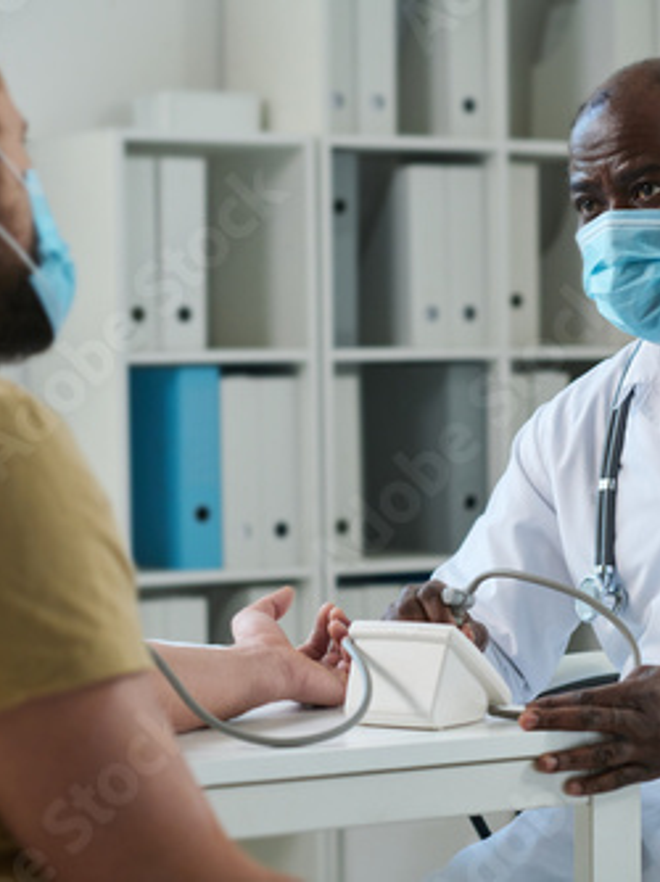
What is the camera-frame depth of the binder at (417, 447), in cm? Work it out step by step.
Opposite edges: (424, 363), (424, 554)
Physical size across the line of sight ≈ 34.8 cm
Size in pixels = 554 - 363 = 191 px
Focal length ≈ 1670 px
Distance from the camera = focal length × physical size / size in pixels = 1670 × 34.8 / 191 = 304.3 cm
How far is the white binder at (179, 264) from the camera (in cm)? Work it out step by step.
Opposite edges: (181, 156), (181, 349)
Physical size across the line of sight ≈ 32.0 cm
Size in pixels = 349 - 156 = 193 px
Distance from the camera = focal length × physical size / size in pixels = 1670 × 32.0 / 193 = 276.9 cm
